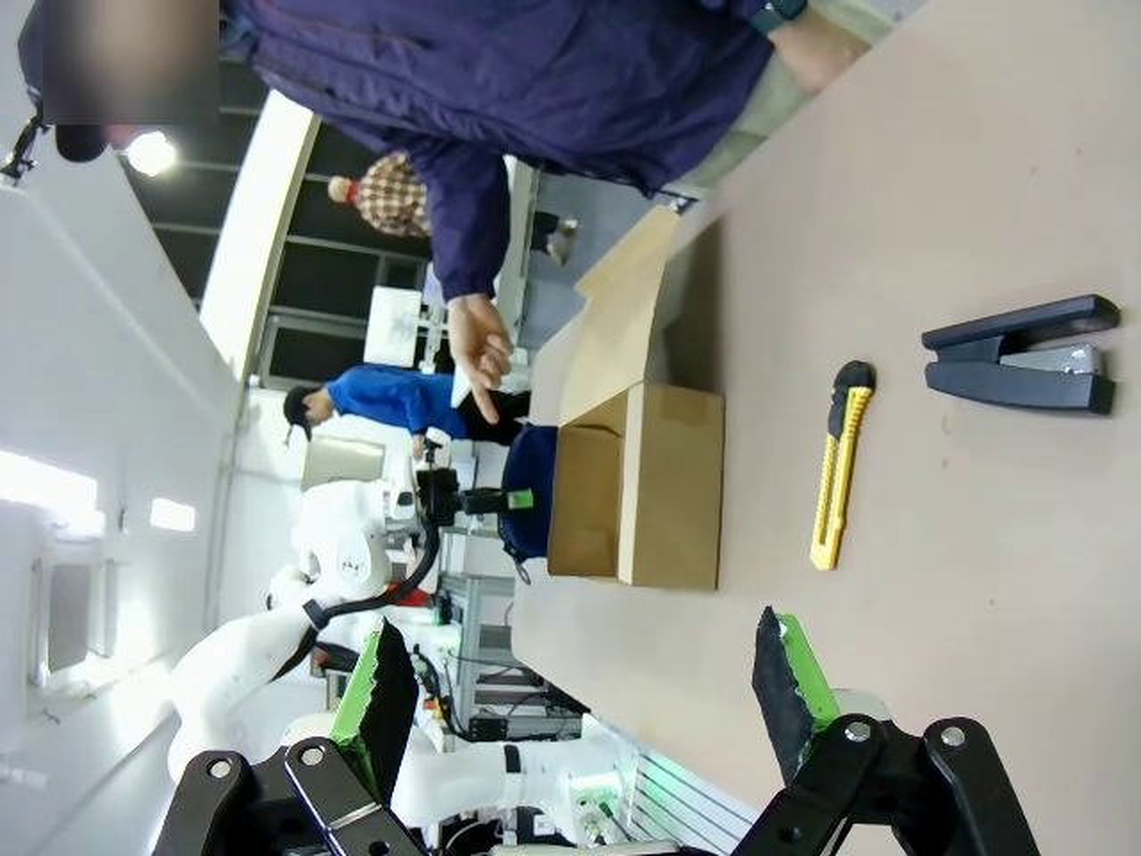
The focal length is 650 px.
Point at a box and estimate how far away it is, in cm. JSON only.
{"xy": [635, 518], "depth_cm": 55.3}
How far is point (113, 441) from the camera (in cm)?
281.7
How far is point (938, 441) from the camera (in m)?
0.349
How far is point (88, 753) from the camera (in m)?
2.297
